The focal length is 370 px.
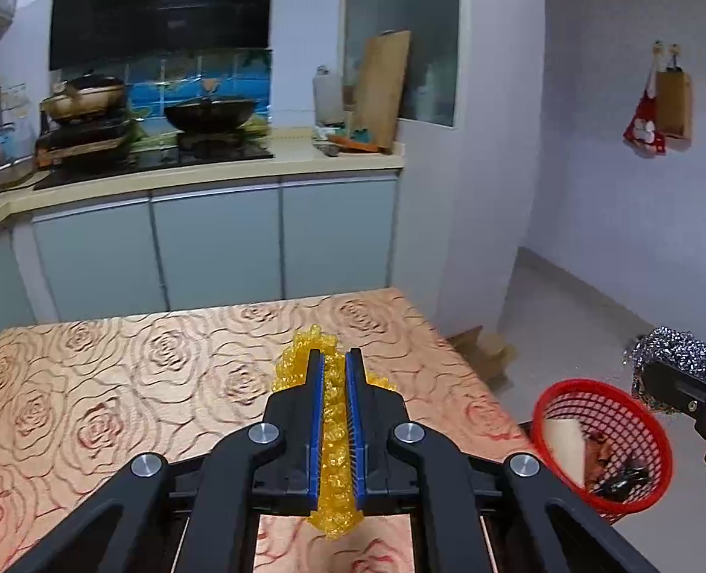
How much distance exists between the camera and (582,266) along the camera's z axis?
1.975 m

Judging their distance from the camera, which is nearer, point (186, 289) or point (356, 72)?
point (186, 289)

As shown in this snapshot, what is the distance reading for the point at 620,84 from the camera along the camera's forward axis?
1.395 m

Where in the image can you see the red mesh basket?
(650, 449)

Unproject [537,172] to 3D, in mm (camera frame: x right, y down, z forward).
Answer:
(1219, -729, 2137)

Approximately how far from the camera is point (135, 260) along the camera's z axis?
2.939 ft

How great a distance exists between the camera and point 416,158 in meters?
1.036

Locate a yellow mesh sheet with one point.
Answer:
(333, 449)

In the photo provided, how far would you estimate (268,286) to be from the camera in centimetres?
112.0

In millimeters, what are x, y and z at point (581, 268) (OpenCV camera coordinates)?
(1411, -98, 1976)

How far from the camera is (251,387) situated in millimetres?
380

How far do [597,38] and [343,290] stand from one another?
6.568 ft

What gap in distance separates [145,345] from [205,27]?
47.52 inches

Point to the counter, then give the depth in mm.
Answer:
(101, 388), 339 mm

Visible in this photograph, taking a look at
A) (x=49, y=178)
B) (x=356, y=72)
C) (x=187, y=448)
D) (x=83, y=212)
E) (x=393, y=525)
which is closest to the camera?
(x=393, y=525)

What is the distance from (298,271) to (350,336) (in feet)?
2.285

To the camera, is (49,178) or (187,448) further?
(49,178)

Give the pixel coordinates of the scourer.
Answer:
[674, 353]

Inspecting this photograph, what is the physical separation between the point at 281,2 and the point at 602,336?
217.8 centimetres

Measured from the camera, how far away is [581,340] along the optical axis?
1600 millimetres

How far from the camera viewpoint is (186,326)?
1.512 feet
